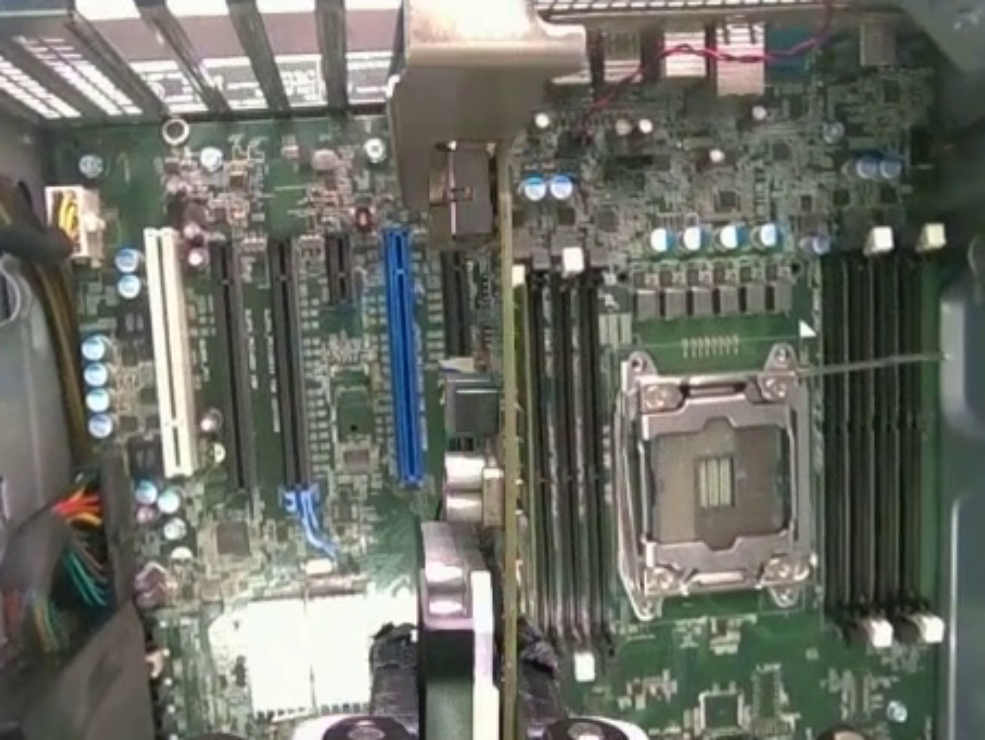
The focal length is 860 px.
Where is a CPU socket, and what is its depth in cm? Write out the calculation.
Pixel: (712, 465)
Endpoints: (708, 377), (718, 592)
Size in pixels = sqrt((718 - 708)^2 + (592 - 377)^2) = 215 px
True size: about 8.2 cm
Distance = focal length * true size / size in pixels = 860 * 8.2 / 215 = 32.8 cm
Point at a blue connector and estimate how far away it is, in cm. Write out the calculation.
Pixel: (408, 428)
Endpoints: (396, 228), (412, 486)
Size in pixels = sqrt((412 - 396)^2 + (486 - 228)^2) = 258 px
True size: about 9.2 cm
Distance = focal length * true size / size in pixels = 860 * 9.2 / 258 = 30.7 cm
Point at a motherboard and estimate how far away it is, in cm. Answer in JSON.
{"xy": [727, 274], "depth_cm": 31.8}
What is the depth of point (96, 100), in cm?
26.9
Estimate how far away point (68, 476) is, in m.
0.299
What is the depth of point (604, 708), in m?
0.331
